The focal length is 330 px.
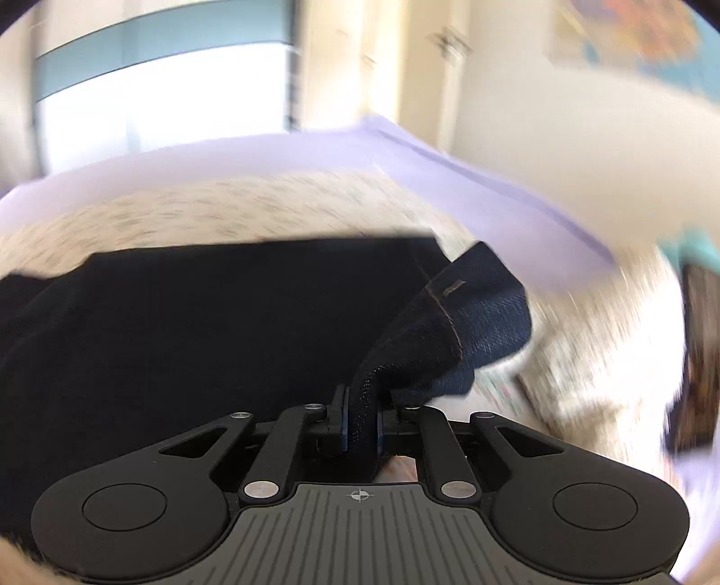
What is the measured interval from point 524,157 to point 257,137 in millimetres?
1139

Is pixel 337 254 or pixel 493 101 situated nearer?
pixel 337 254

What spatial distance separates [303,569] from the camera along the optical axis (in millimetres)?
39

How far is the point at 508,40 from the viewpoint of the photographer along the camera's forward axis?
109.0cm

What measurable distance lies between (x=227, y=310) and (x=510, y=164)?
1536 millimetres

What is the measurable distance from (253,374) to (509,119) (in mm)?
1621

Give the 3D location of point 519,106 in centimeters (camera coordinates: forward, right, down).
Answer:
(120.4, 70.3, -94.5)

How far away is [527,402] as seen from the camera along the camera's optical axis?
22.9 centimetres

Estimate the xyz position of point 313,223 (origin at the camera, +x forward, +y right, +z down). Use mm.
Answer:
(442, -68, -123)

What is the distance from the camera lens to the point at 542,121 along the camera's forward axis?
1132mm

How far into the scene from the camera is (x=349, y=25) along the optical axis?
2.599 meters

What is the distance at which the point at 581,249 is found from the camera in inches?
15.32

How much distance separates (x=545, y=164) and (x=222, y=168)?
1.259 metres

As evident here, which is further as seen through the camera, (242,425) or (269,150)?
(269,150)

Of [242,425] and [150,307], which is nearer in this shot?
[242,425]

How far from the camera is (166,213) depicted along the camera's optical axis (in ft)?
1.539

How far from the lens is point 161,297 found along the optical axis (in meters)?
0.256

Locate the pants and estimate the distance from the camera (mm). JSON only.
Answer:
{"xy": [202, 324], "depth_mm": 236}
